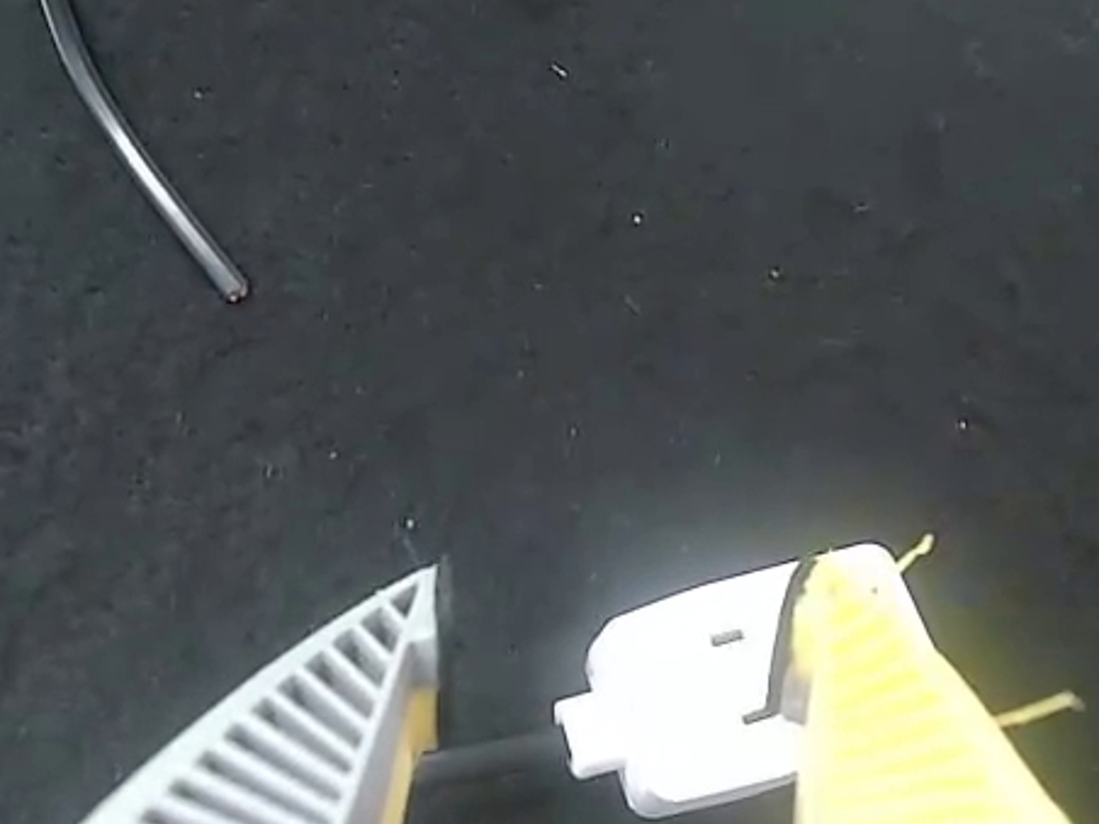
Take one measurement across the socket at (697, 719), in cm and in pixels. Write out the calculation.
Real span ≈ 2.9 cm
Edges: (665, 600), (721, 804)
Span in the image = sqrt((721 - 665)^2 + (804 - 600)^2) = 212 px
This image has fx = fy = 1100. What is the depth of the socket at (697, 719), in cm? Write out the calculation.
Depth = focal length * real span / span in the image = 1100 * 2.9 / 212 = 15.0 cm
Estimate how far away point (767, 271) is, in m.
0.213
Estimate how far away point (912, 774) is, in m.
0.087
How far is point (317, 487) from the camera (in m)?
0.182
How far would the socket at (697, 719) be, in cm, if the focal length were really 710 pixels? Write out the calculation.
Depth = focal length * real span / span in the image = 710 * 2.9 / 212 = 9.7 cm
